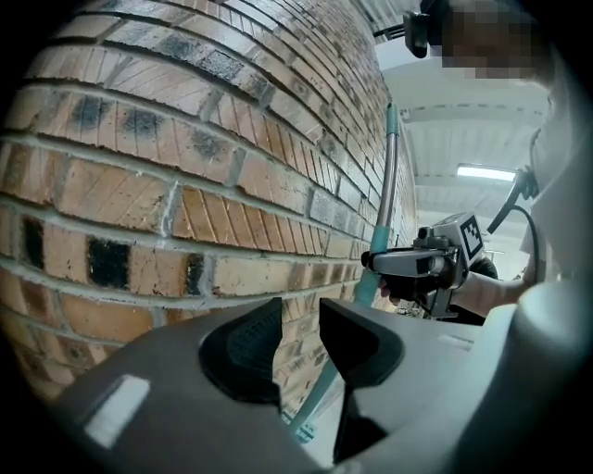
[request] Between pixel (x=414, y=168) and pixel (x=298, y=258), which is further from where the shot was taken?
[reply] pixel (x=414, y=168)
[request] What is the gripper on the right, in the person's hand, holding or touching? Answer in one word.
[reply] Pole
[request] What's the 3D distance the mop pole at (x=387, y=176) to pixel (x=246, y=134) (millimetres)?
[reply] 191 millimeters
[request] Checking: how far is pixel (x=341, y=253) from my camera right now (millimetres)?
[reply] 321 millimeters
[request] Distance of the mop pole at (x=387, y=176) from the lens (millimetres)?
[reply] 168 millimeters
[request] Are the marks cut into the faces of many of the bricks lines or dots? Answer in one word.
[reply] Lines
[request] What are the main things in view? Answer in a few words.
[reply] Brick wall, teal and silver pole, person, gripper devices, ceiling light
